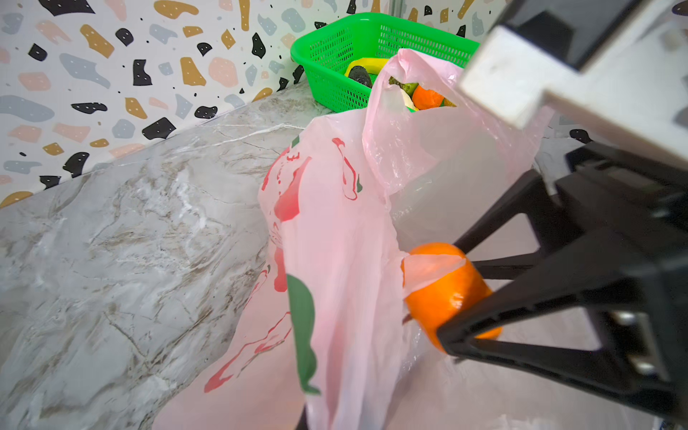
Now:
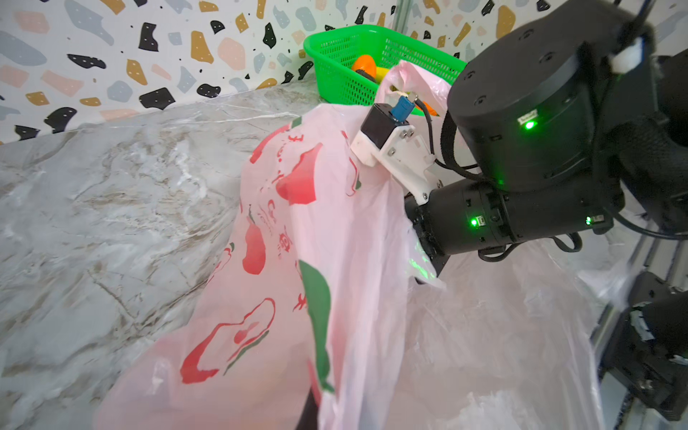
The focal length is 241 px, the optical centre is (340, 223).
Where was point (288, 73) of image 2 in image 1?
[283, 79]
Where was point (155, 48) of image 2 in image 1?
[148, 82]
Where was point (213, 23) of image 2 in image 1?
[199, 45]
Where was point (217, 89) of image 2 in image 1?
[214, 109]
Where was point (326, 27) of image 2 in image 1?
[316, 24]
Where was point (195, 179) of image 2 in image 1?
[195, 209]
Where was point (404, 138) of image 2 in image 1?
moved
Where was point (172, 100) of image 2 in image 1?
[173, 128]
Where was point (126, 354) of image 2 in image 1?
[139, 392]
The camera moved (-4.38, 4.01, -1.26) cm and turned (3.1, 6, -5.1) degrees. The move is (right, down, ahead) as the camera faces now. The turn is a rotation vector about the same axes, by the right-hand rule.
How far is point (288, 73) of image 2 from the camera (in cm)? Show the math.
Match in image 1: (283, 79)
Lens distortion: small, but non-square pixels can throw off triangulation
Estimated depth ≈ 61.0 cm
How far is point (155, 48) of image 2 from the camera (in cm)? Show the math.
Match in image 1: (148, 82)
Lens distortion: small, but non-square pixels can throw off triangulation
Estimated depth ≈ 42.4 cm
